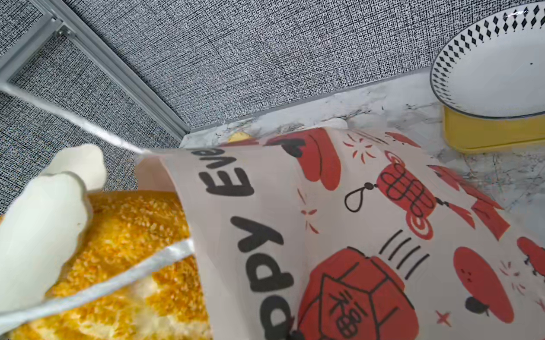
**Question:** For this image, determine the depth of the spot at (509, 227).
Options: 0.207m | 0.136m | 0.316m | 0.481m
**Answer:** 0.207m

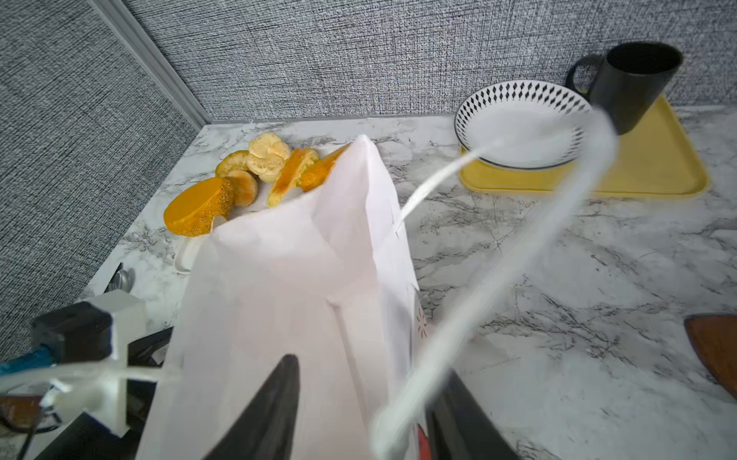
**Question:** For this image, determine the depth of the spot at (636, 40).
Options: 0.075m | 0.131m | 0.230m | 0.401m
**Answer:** 0.401m

